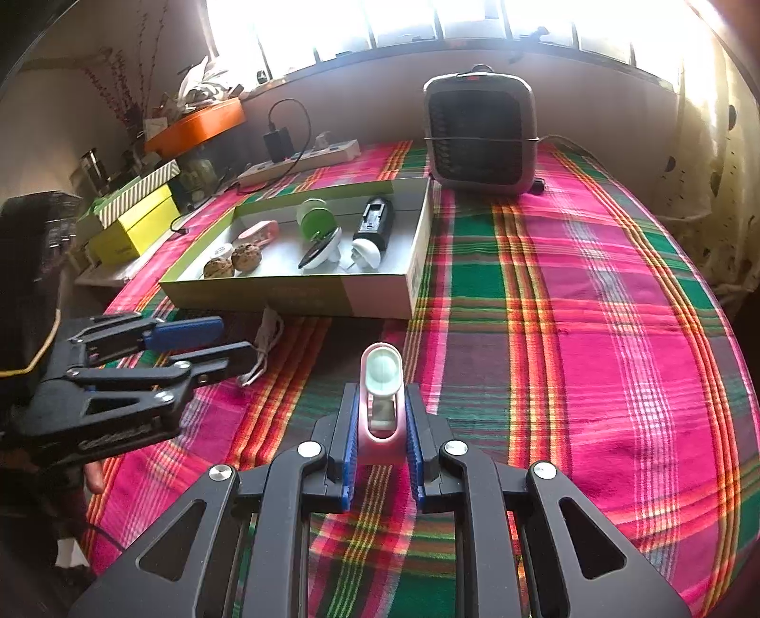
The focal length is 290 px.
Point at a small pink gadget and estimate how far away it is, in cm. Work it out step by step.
Position in the image: (381, 381)
Endpoints: (358, 403), (405, 403)
Apparent size = 405 - 358 = 47 px
Actual size ≈ 1.7 cm
Distance from the camera = focal length × actual size / apparent size = 290 × 1.7 / 47 = 10.5 cm
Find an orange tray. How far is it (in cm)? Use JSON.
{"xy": [207, 123], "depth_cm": 46.0}
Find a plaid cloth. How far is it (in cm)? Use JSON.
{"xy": [565, 335], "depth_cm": 14.6}
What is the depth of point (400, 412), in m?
0.104
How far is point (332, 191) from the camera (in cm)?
27.7
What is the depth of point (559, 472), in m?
0.062
